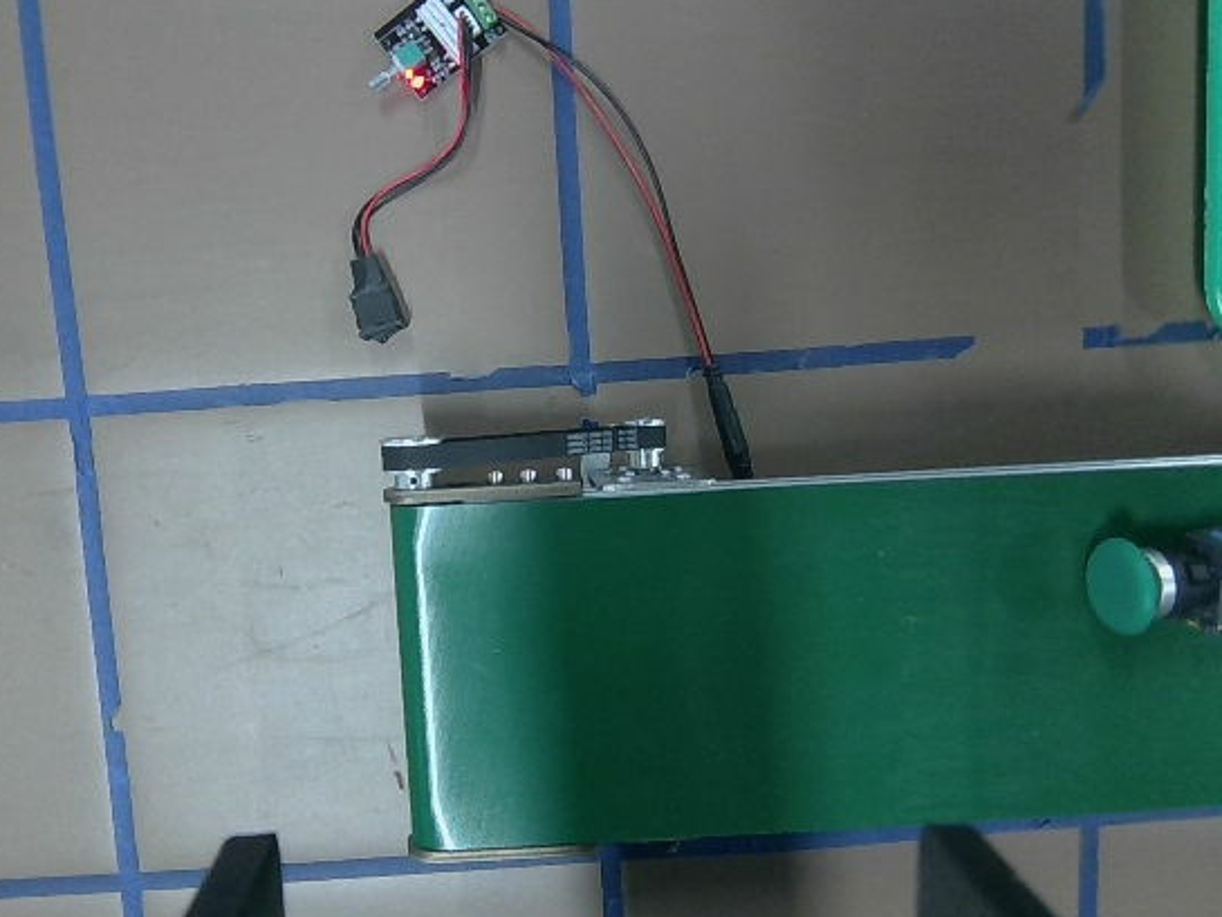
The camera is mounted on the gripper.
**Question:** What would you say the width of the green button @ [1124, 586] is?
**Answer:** About 3 cm.

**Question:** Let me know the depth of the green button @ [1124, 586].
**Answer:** About 42 cm.

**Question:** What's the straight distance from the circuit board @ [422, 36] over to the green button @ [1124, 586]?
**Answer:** About 38 cm.

